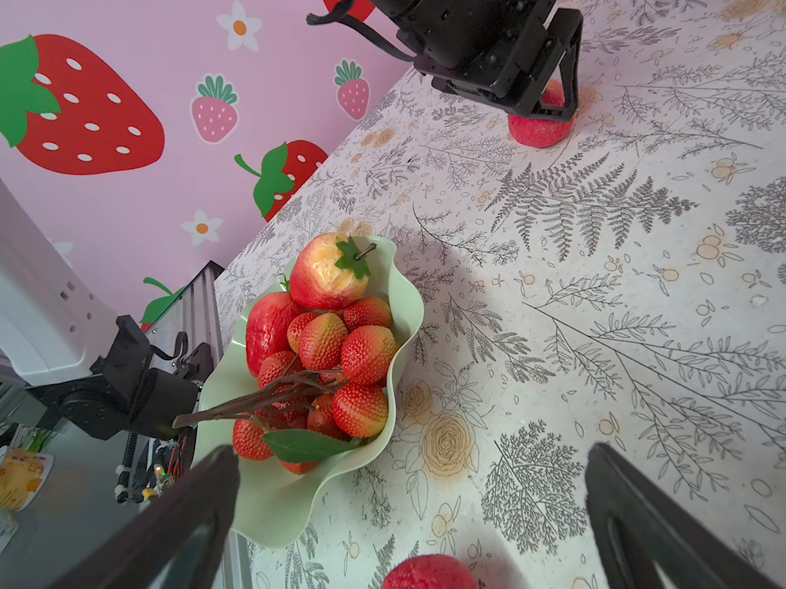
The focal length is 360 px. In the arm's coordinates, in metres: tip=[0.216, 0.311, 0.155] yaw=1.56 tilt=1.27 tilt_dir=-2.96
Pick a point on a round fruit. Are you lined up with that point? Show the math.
Round fruit: at (370, 345)
Spot straight below the gripper: (551, 537)
Offset right in the image: about -0.077 m
Offset up in the image: about 0.097 m
Image right, in the arm's axes = (cos(yaw), sin(yaw)) = (cos(1.56), sin(1.56)) = (0.011, 1.000)
Image up, in the arm's axes = (-sin(yaw), cos(yaw)) = (-1.000, 0.011)
Move = offset right * image right + offset up * image up = -0.077 * (0.011, 1.000) + 0.097 * (-1.000, 0.011) = (-0.098, -0.076) m
Goal = tip + move = (0.216, 0.311) + (-0.098, -0.076) = (0.118, 0.235) m
Distance to move = sqrt((-0.098)^2 + (-0.076)^2) = 0.124 m
Lined up (within 0.02 m)? 0.124 >= 0.02, so no
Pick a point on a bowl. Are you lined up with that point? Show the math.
Bowl: at (278, 497)
Spot straight below the gripper: (551, 537)
Offset right in the image: about -0.171 m
Offset up in the image: about 0.030 m
Image right, in the arm's axes = (cos(yaw), sin(yaw)) = (cos(1.56), sin(1.56)) = (0.011, 1.000)
Image up, in the arm's axes = (-sin(yaw), cos(yaw)) = (-1.000, 0.011)
Move = offset right * image right + offset up * image up = -0.171 * (0.011, 1.000) + 0.030 * (-1.000, 0.011) = (-0.032, -0.171) m
Goal = tip + move = (0.216, 0.311) + (-0.032, -0.171) = (0.184, 0.140) m
Distance to move = sqrt((-0.032)^2 + (-0.171)^2) = 0.174 m
Lined up (within 0.02 m)? 0.174 >= 0.02, so no
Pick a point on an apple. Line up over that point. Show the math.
Apple: at (328, 281)
Spot straight below the gripper: (551, 537)
Offset right in the image: about -0.110 m
Offset up in the image: about 0.152 m
Image right, in the arm's axes = (cos(yaw), sin(yaw)) = (cos(1.56), sin(1.56)) = (0.011, 1.000)
Image up, in the arm's axes = (-sin(yaw), cos(yaw)) = (-1.000, 0.011)
Move = offset right * image right + offset up * image up = -0.110 * (0.011, 1.000) + 0.152 * (-1.000, 0.011) = (-0.153, -0.108) m
Goal = tip + move = (0.216, 0.311) + (-0.153, -0.108) = (0.063, 0.203) m
Distance to move = sqrt((-0.153)^2 + (-0.108)^2) = 0.187 m
Lined up before the move (within 0.02 m)? 0.187 >= 0.02, so no
